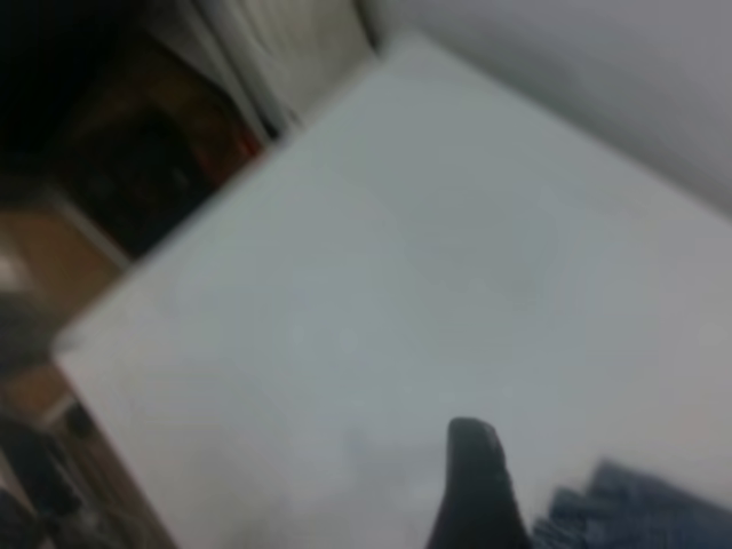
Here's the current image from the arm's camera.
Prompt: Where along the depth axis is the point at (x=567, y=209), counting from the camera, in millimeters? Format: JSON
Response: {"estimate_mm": 736}

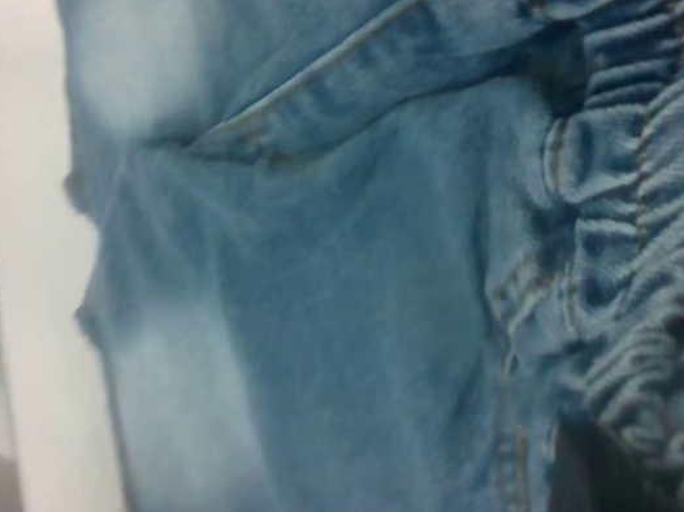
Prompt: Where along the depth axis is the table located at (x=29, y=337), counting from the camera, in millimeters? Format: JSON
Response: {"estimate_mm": 760}

